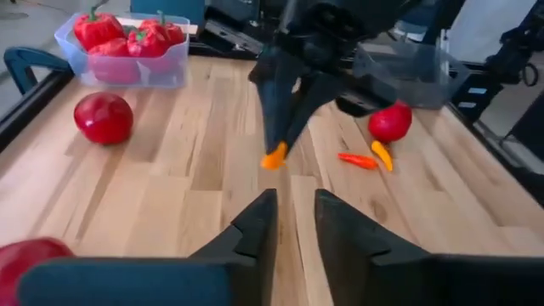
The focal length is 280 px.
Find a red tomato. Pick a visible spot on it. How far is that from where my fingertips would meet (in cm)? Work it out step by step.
Where the fingertips would meet: at (299, 203), depth ≈ 11.0 cm
Red tomato: at (103, 113), depth ≈ 34.1 cm
Forward = object depth - fingertip depth = 34.1 - 11.0 = 23.1 cm
Right of the fingertips ≈ -22.3 cm
Down from the fingertips ≈ -7.2 cm
Distance = sqrt(forward^2 + right^2 + down^2) = sqrt(23.1^2 + (-22.3)^2 + (-7.2)^2) = 32.9 cm
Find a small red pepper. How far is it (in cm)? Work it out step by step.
Location: (365, 161)
Opposite edges: (338, 157), (377, 164)
Apparent span = sqrt((377 - 338)^2 + (164 - 157)^2) = 40 px
Actual span ≈ 5.6 cm
Distance = focal length * actual span / apparent span = 280 * 5.6 / 40 = 39.2 cm
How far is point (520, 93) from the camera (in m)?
2.256
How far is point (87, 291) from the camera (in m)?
0.036
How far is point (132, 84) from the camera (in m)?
0.476
